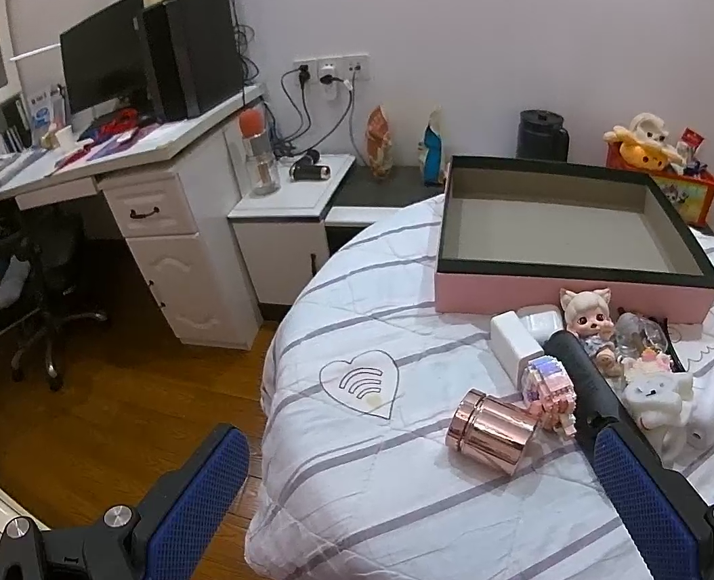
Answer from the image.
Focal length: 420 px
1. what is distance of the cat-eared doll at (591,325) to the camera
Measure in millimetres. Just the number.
306
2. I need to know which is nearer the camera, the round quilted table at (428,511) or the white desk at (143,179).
round quilted table
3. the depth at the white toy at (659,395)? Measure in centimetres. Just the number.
21.5
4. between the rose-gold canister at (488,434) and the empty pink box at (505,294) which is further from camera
empty pink box
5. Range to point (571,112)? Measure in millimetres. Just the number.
1089
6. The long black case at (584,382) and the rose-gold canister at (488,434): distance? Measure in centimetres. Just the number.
9.3
